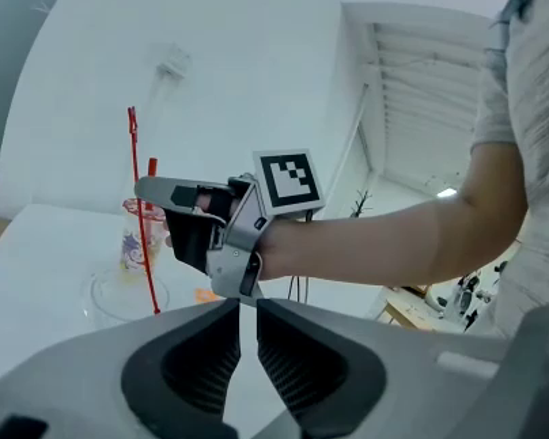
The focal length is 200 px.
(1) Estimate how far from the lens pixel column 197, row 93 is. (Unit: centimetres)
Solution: Approx. 58.8 cm
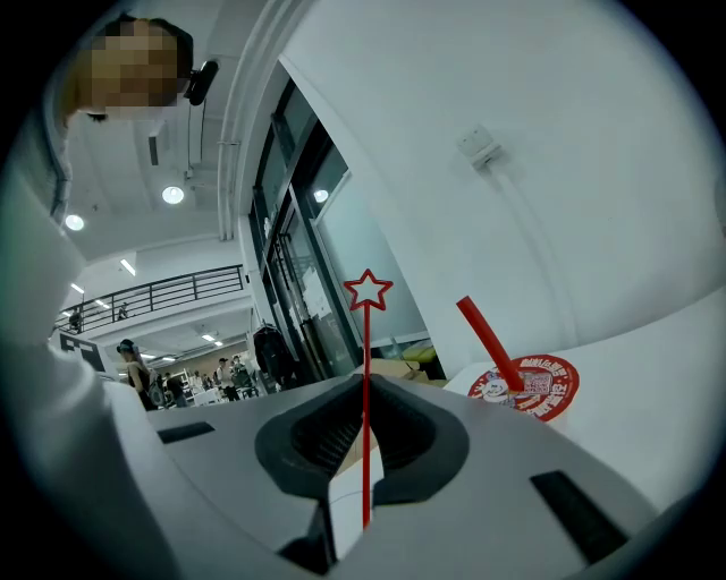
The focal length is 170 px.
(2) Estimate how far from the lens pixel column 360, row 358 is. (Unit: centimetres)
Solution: Approx. 136.2 cm
